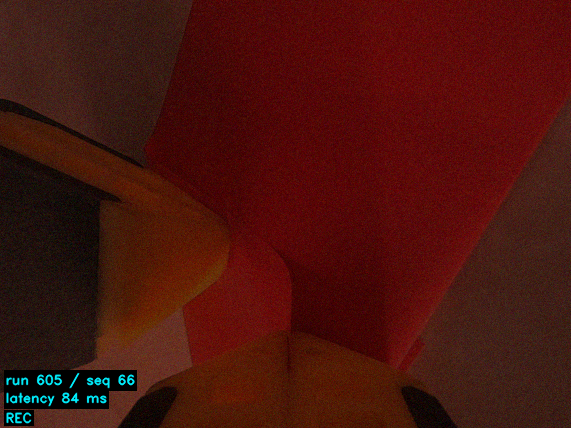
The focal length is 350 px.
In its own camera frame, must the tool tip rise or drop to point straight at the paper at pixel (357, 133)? That's a move up.
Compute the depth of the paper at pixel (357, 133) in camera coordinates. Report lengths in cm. Roughly 8.1 centimetres from the viewpoint.
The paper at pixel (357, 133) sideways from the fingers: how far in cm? Probably 1.6 centimetres right.
